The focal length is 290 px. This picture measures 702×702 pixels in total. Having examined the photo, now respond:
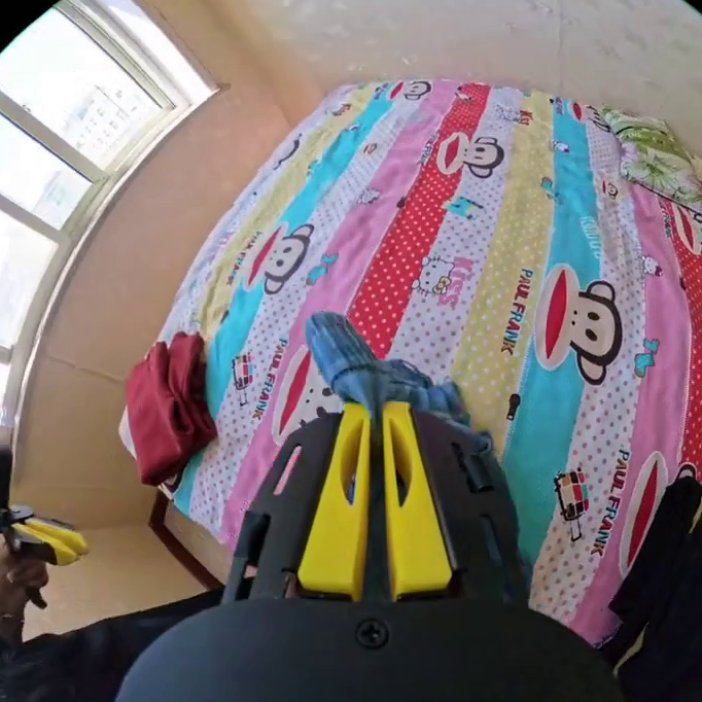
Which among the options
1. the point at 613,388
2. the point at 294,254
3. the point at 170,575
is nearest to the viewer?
the point at 613,388

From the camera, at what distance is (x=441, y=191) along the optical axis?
0.589 meters

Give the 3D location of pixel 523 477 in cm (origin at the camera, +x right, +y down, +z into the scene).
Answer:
(25.2, 17.4, 34.0)

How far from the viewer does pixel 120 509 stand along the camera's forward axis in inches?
43.03

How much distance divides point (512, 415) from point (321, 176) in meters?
0.768

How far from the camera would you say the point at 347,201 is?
2.191ft

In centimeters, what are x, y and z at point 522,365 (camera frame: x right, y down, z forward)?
(26.6, 1.4, 40.0)

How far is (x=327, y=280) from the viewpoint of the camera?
0.593 m

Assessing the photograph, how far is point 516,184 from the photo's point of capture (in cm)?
53.4

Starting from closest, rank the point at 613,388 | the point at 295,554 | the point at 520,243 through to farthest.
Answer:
the point at 295,554 < the point at 613,388 < the point at 520,243

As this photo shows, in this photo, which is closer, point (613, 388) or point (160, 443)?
point (613, 388)

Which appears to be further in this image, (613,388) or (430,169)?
(430,169)

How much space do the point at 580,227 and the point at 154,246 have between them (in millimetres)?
1369

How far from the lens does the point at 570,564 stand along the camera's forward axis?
257 mm

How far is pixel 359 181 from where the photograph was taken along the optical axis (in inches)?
27.05

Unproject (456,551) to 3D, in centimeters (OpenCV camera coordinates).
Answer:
(2.5, 4.7, 5.4)

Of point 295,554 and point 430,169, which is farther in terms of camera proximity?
point 430,169

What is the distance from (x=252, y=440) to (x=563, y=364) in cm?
57.0

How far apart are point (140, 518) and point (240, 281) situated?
4.971 feet

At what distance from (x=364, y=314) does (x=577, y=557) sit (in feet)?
1.762

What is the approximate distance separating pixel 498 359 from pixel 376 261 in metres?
0.299

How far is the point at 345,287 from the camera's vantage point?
0.569m

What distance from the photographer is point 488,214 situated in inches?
20.46
